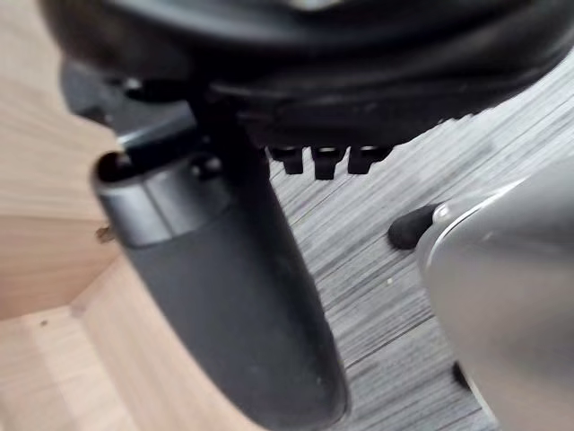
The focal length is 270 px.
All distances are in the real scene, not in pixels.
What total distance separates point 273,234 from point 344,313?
1.879 feet

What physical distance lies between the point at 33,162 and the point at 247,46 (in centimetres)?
43.9

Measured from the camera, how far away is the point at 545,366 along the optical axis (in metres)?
0.112

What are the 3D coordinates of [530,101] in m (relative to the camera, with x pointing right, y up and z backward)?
(0.444, 0.216, -0.499)

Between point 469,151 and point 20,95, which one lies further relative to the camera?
point 469,151

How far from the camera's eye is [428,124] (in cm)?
6.6

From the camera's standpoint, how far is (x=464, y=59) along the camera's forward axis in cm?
4.8

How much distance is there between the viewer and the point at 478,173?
520 millimetres

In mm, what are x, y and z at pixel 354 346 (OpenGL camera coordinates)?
(134, -273, -579)

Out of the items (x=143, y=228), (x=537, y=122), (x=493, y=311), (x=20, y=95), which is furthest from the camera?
(x=537, y=122)

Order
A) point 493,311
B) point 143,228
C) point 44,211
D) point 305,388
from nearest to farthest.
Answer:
point 143,228
point 305,388
point 493,311
point 44,211

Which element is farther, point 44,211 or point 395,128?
point 44,211

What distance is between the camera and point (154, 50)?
0.138 feet

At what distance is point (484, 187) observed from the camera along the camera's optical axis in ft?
1.692

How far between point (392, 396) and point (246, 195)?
659mm

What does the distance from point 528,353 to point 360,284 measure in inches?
18.40

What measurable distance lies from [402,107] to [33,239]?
565mm

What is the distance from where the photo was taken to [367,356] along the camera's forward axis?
0.572m

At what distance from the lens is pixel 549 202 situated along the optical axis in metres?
0.136

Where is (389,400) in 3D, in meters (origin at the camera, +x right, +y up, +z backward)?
(0.202, -0.377, -0.558)

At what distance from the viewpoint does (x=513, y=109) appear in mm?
506

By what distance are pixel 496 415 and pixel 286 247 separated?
0.472 feet

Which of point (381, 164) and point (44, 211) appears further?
point (381, 164)
